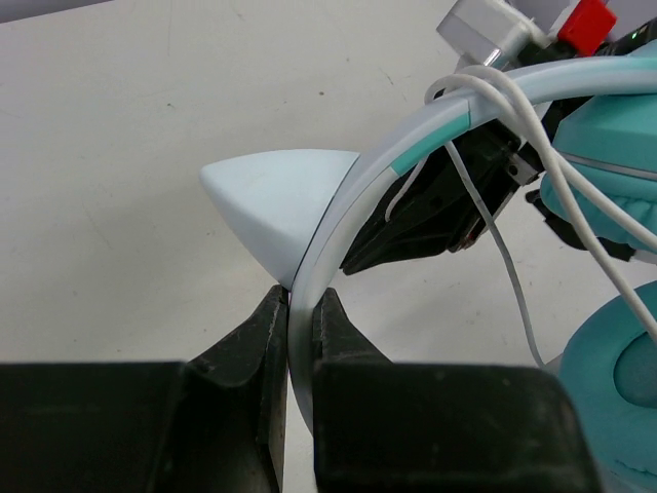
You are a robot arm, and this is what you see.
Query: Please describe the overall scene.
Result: Dark gripper fingers in the foreground are at a curved white and teal band with a pale pointed piece attached, and padded teal parts are visible at the right. A white cable is looped around the band, and a black device with a red part is seen behind it. The background is a pale surface with small specks and scratches.
Query: What's the range from the camera to the headband located at (339, 216) (inches)? Format: JSON
Result: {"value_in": 4.3}
Query: Please compute the straight-line distance between the headband located at (339, 216) and the spot at pixel (88, 197). In inches, please. Format: JSON
Result: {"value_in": 18.2}
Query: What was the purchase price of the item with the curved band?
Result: The photo cannot show its price.
Query: Give the depth of the spot at pixel (644, 209) relative to the camera. In inches, please. Format: JSON
Result: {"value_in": 3.9}
Query: Depth of the spot at pixel (375, 124) from the viewer (inches)? Format: JSON
Result: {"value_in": 22.9}
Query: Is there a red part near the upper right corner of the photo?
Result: Yes, there is.
